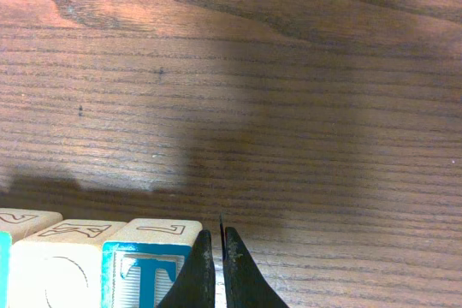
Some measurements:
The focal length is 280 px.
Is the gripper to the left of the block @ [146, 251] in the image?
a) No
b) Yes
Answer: a)
